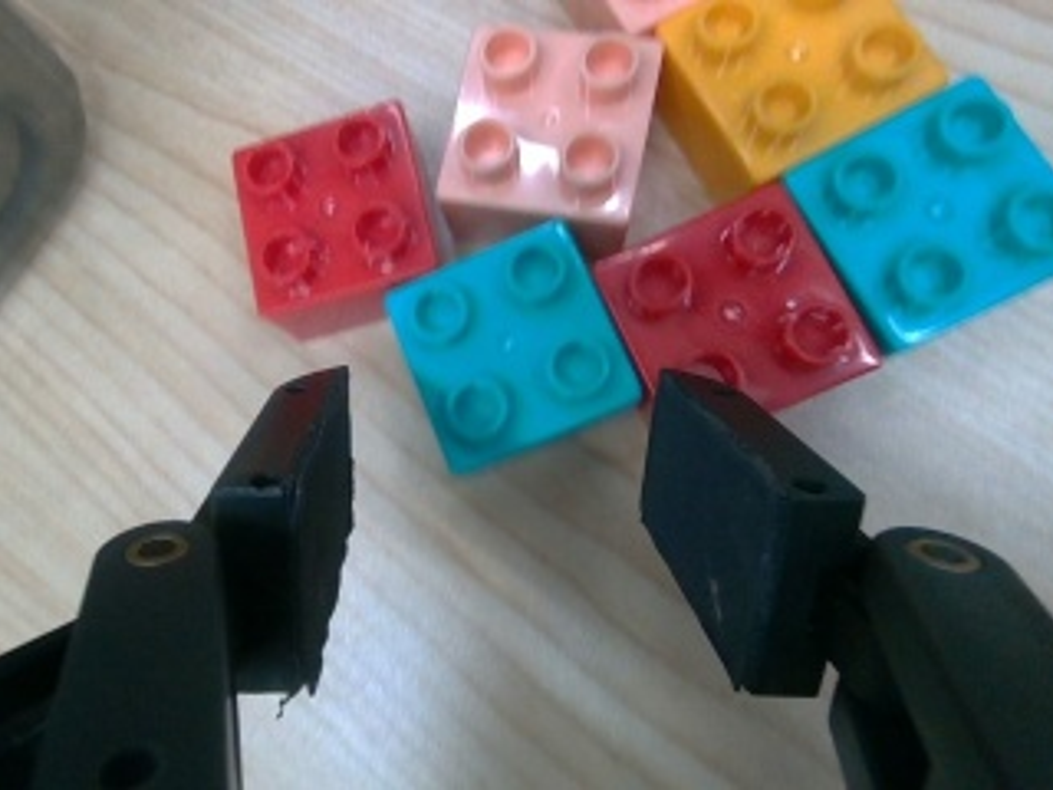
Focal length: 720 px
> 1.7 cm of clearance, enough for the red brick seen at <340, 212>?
no
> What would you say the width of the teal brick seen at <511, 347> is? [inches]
I'd put it at 1.2 in.
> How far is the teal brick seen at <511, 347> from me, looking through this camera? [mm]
The depth is 111 mm.
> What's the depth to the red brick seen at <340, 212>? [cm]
About 12.0 cm.
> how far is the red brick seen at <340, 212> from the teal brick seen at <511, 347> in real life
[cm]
~3.7 cm
